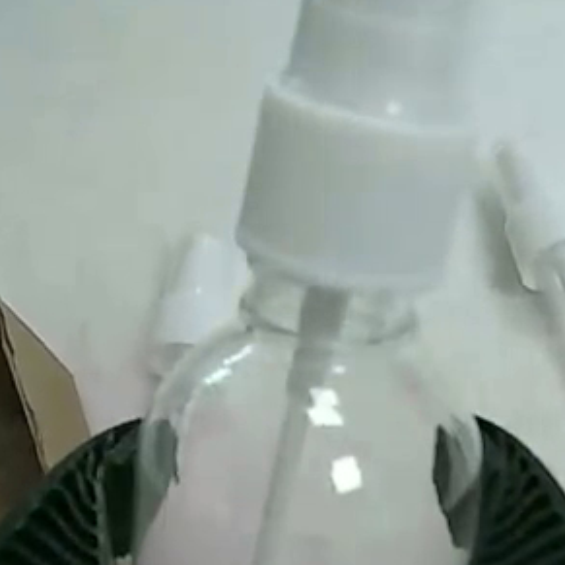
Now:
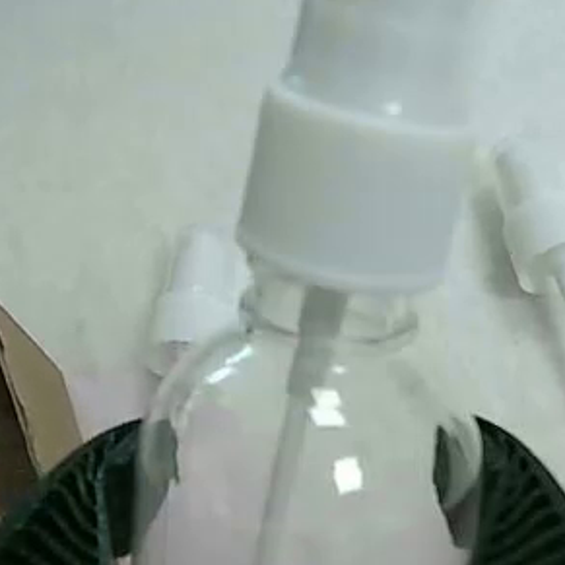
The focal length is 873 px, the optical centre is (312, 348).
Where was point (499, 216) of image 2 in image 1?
[501, 214]
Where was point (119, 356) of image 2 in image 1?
[123, 358]
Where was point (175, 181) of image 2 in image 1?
[176, 183]
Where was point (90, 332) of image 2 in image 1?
[94, 335]
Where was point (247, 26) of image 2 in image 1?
[246, 27]
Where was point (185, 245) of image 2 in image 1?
[187, 247]
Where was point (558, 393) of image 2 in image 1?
[560, 390]
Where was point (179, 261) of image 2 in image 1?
[182, 263]
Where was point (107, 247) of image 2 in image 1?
[110, 250]
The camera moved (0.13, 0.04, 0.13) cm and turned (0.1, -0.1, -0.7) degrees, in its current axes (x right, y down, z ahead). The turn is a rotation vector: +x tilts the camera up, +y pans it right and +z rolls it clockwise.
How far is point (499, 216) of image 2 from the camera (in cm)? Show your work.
Same point in image 1: (501, 214)
Lens distortion: small
Without the rotation = (501, 214) rotated by (-0.1, 0.1, 0.7) degrees = (504, 218)
Shift in x = 504 − 499 = 5 px, too small to triangulate
Depth ≈ 26.3 cm
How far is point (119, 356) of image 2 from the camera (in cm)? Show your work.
Same point in image 1: (123, 358)
Lens distortion: small
Without the rotation = (123, 358) rotated by (-0.1, 0.1, 0.7) degrees = (124, 357)
Shift in x = 124 − 119 = 5 px, too small to triangulate
Depth ≈ 26.1 cm
